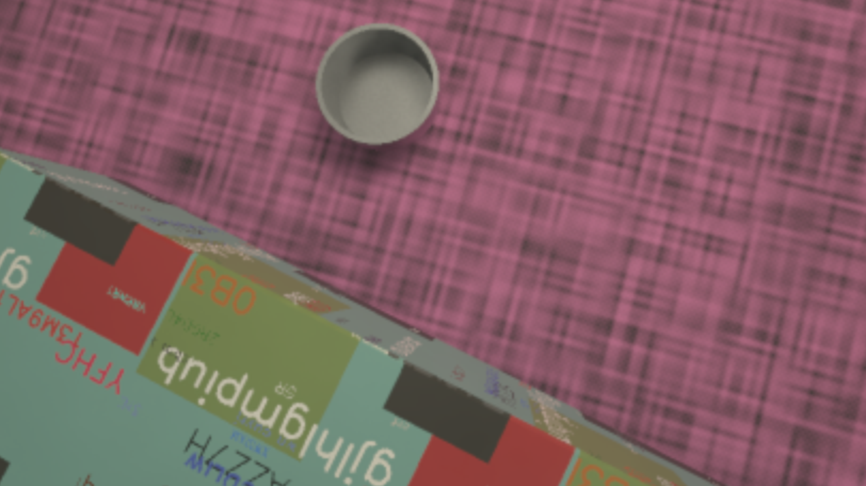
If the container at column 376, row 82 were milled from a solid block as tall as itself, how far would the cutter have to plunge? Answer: 0.014 m
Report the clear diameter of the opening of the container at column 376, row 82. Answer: 0.030 m
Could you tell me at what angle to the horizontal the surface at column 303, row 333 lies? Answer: 0 degrees
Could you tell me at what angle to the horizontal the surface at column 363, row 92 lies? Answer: 0 degrees
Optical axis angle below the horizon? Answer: 83 degrees
